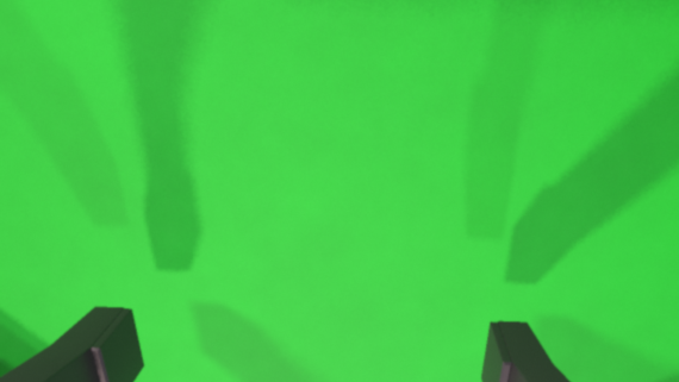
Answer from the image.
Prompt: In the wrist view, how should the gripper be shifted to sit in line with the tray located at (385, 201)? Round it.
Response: right by 2 centimetres / up by 3 centimetres

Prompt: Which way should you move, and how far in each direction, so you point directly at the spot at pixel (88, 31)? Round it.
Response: left by 5 centimetres / up by 8 centimetres

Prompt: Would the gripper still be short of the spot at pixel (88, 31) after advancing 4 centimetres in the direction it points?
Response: no

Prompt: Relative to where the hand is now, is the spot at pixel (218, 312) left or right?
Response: left

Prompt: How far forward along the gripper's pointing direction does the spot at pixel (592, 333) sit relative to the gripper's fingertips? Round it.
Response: 2 centimetres

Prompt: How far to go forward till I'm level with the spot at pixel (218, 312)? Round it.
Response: 2 centimetres

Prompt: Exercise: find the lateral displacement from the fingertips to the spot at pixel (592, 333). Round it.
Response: right by 9 centimetres

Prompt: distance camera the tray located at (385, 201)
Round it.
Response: 14 centimetres

